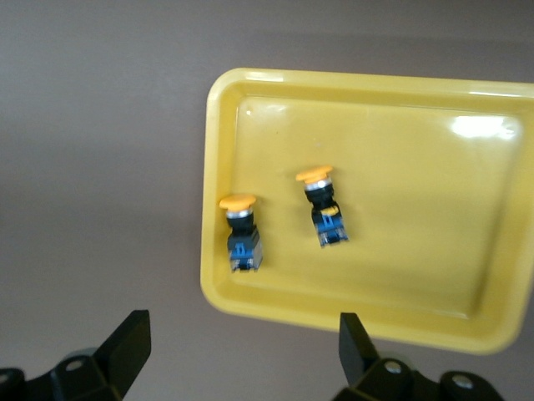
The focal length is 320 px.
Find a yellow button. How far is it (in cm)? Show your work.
Location: (234, 202)
Edges: (219, 205), (254, 201)
Size in the image = √((254 − 219)² + (205 − 201)²) = 35 px
Physical size ≈ 3.7 cm
Depth = focal length × physical size ÷ size in the image = 320 × 3.7 ÷ 35 = 33.8 cm
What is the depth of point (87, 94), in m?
0.382
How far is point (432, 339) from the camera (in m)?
0.339
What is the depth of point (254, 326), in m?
0.402
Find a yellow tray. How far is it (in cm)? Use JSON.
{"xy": [430, 156], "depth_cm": 32.9}
